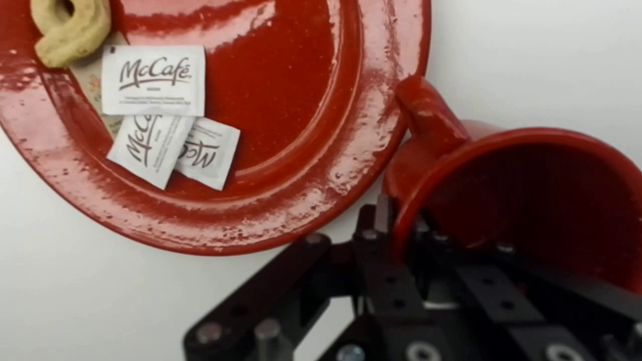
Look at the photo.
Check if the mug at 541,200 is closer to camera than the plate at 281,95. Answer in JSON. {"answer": true}
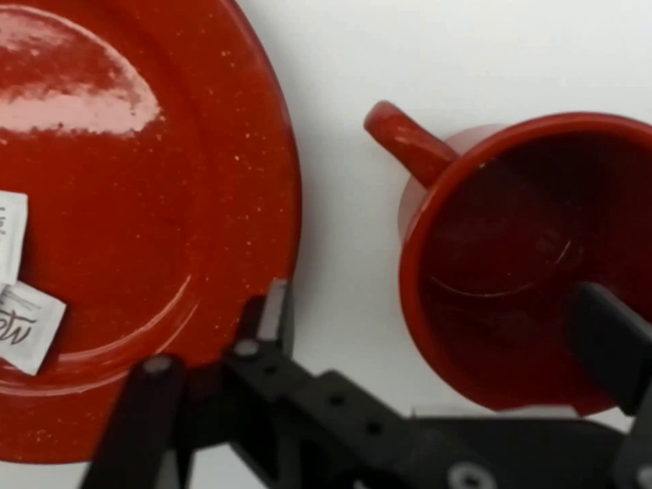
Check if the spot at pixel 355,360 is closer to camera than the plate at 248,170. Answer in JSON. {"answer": false}
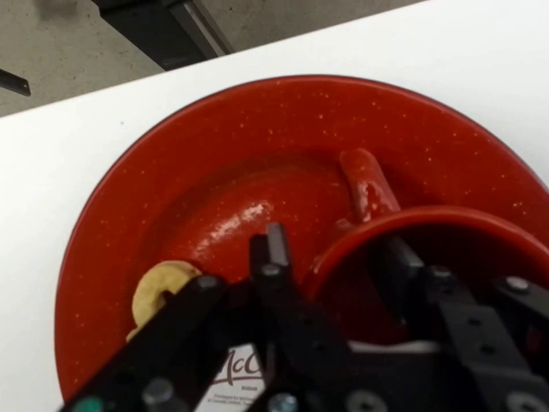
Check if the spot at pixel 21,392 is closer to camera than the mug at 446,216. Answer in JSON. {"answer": false}
